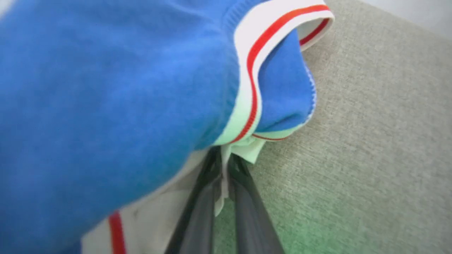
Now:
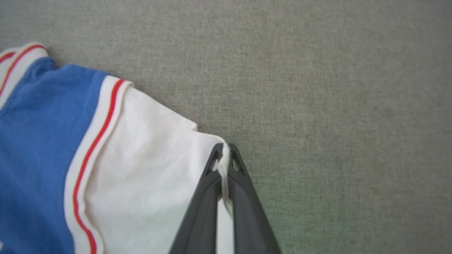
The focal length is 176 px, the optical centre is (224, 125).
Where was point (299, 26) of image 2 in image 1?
out of view
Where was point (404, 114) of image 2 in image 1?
out of view
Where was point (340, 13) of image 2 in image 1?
out of view
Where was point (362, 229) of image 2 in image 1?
out of view
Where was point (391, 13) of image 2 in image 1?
out of view
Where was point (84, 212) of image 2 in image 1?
out of view
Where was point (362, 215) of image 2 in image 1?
out of view
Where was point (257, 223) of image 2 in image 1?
on the gripper
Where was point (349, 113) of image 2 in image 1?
out of view
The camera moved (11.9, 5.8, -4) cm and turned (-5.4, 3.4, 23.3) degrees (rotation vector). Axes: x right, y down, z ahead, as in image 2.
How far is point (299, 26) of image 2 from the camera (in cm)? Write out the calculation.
In image 1: out of view, so can't triangulate
Depth by eye ≈ 14.6 cm
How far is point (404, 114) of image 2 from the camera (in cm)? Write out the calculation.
In image 1: out of view, so can't triangulate
Depth by eye ≈ 12.9 cm
